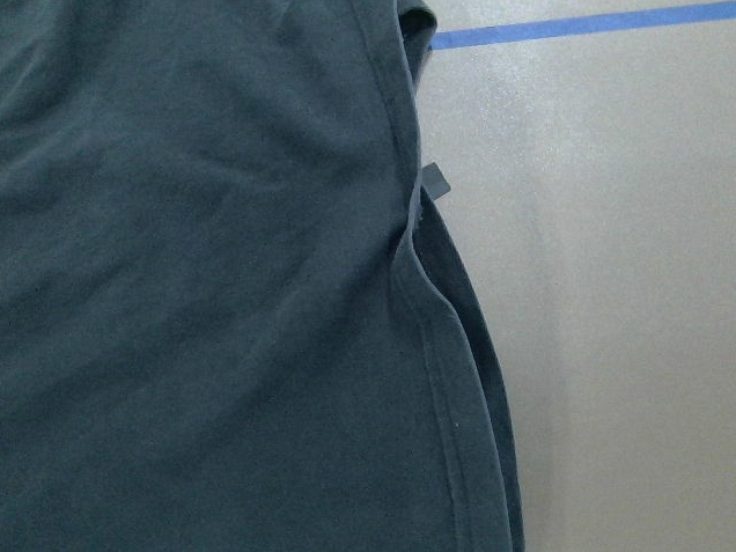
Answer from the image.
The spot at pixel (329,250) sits 0.243 m from the camera.
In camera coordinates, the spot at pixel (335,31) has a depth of 0.259 m.
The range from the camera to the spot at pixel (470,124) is 0.271 m.
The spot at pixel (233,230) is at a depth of 0.254 m.
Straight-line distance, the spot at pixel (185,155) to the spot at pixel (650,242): 0.227 m.
